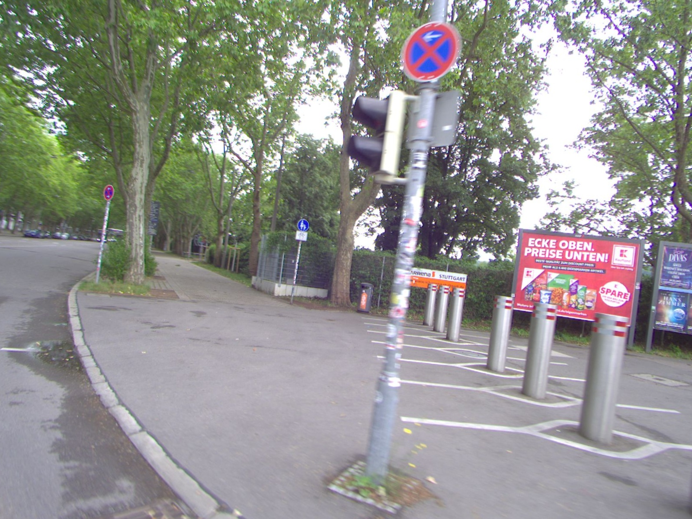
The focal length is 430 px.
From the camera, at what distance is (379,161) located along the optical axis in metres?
3.11

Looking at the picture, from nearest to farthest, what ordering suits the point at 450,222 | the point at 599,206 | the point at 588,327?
the point at 588,327 → the point at 450,222 → the point at 599,206

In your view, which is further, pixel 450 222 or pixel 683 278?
pixel 450 222

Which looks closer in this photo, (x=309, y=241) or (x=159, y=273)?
(x=309, y=241)

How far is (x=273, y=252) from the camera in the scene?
63.5 ft

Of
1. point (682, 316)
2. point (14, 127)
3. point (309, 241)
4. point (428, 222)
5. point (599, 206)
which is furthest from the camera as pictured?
point (14, 127)

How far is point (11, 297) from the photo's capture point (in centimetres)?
965

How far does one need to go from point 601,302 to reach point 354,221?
29.3 ft

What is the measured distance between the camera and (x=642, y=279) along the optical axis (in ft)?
47.6

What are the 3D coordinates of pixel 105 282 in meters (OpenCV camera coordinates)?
(-7.72, 0.71, 13.87)

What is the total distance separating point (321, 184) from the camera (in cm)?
4895

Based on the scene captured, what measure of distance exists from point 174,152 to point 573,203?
2969cm

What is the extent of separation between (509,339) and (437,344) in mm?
2394

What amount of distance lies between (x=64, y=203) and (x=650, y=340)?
91.8m

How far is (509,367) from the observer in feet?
25.6

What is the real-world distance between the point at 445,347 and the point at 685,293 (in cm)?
942

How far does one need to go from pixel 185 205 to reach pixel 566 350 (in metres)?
62.2

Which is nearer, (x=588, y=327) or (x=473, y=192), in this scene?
(x=588, y=327)

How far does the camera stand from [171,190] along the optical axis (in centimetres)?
6141

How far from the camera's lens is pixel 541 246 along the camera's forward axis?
14451 mm

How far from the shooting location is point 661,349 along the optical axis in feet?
45.6

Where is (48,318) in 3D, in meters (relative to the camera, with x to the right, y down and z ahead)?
(-5.42, 1.04, 7.88)

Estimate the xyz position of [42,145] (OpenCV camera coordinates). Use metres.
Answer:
(-37.06, -13.41, 53.31)
